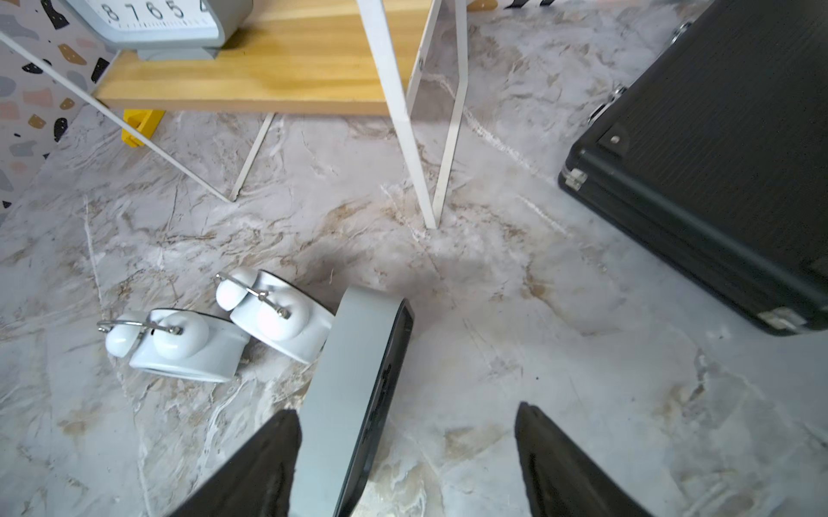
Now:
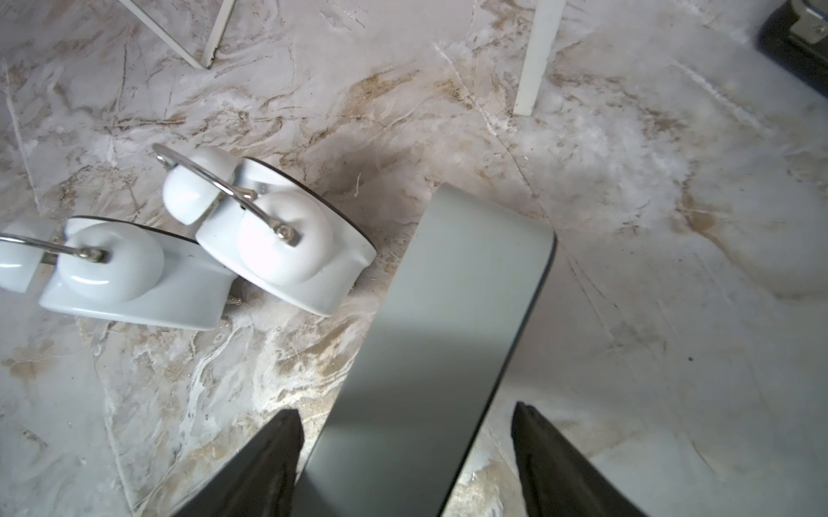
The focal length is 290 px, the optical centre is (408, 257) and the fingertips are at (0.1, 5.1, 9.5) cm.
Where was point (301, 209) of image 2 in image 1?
[291, 299]
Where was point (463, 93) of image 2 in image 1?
[398, 215]
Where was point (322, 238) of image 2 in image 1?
[303, 314]
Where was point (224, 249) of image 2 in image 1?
[247, 322]
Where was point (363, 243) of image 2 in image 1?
[328, 315]
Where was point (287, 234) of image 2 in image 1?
[283, 313]
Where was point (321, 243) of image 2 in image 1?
[302, 317]
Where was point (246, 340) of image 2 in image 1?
[250, 390]
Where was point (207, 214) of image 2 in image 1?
[239, 304]
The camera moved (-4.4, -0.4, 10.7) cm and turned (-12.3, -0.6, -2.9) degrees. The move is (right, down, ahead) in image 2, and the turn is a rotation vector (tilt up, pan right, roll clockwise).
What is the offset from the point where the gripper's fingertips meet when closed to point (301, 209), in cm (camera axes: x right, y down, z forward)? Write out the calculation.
In image 1: (291, 299)
Lens distortion: small, but non-square pixels can throw off triangulation
Estimated depth ≈ 11.3 cm
Right of the camera ≈ -4.2 cm
Down from the camera ≈ -1.7 cm
Offset = (right, down, depth) - fingertips = (-4.2, -1.7, 11.3) - (0.1, 5.1, 9.5) = (-4.3, -6.8, 1.8) cm
Between the fingers? no
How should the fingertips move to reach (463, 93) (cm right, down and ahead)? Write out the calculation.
In image 1: (398, 215)
Lens distortion: small
Without the rotation = (398, 215) rotated by (12.3, 0.6, 2.9) degrees = (404, 148)
Shift in x = 404 - 463 = -59 px
Pixels from centre = 404 - 408 = -4 px
Depth = (focal length · move right - pixels from centre · move ahead) / shift = (290 · (-4.4) - (-4) · 10.7) / (-59) = (-1276 - (-42.8)) / (-59) = -1233.2 / (-59) = 20.9 cm
Right of the camera ≈ 4.0 cm
Down from the camera ≈ -11.0 cm
Offset = (right, down, depth) - fingertips = (4.0, -11.0, 20.9) - (0.1, 5.1, 9.5) = (3.9, -16.1, 11.4) cm
Between the fingers? no
